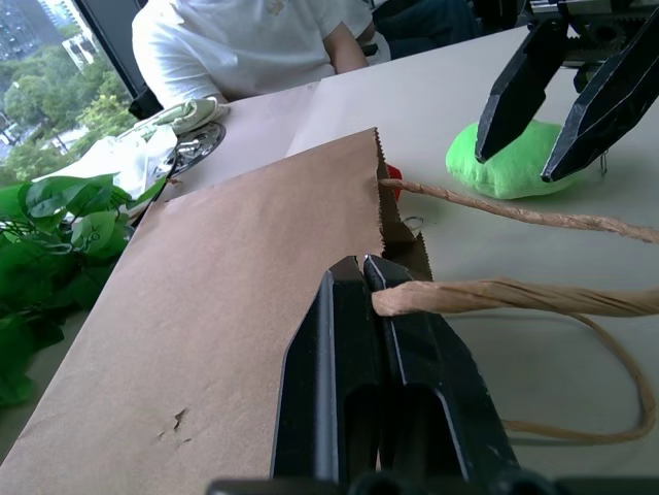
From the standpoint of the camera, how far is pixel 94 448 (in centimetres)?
14.1

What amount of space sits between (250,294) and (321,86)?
603mm

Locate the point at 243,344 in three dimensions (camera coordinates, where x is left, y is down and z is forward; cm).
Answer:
(3.0, 3.2, 13.9)

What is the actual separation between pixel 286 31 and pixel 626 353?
0.835 meters

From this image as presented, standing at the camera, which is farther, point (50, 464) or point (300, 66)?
point (300, 66)

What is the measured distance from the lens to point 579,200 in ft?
0.899

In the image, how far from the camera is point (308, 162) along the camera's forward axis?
211 mm

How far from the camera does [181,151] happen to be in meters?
0.612

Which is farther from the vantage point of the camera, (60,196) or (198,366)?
(60,196)

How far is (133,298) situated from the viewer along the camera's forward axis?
0.197 metres

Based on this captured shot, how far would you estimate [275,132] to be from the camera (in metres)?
0.591

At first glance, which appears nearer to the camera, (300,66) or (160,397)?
(160,397)

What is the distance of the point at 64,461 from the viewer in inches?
5.74

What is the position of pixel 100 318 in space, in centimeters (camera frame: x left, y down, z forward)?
(11.5, 3.3, 20.1)

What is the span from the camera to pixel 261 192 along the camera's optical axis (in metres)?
0.207

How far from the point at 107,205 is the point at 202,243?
32.7 centimetres

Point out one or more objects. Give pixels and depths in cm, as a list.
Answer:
- lime-green plush toy [514, 161]: 28.0 cm

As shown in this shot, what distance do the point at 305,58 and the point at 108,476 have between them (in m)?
0.844
